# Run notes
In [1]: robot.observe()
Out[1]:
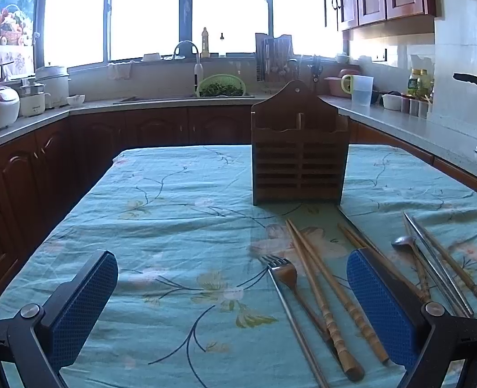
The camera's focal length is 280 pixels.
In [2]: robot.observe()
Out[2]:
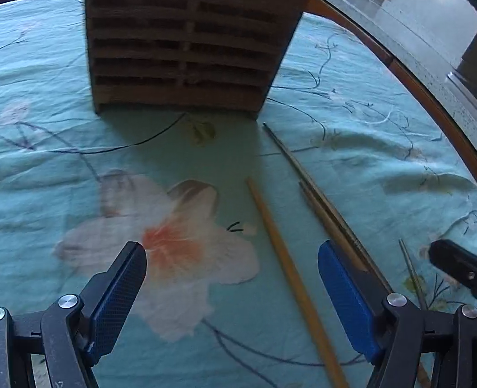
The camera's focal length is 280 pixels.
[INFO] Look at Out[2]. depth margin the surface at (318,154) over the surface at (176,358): 11.2 cm
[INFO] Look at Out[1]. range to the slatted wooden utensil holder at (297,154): 39.5 cm
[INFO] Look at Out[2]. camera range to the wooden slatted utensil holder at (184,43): 16.4 cm
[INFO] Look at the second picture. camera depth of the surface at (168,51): 16.5 cm
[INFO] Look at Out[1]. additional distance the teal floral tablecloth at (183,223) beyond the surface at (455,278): 13.0 cm
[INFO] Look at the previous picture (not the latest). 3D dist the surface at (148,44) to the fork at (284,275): 217.1 cm
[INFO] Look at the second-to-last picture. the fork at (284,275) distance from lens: 26.0 cm
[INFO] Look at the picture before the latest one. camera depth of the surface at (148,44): 187.1 cm
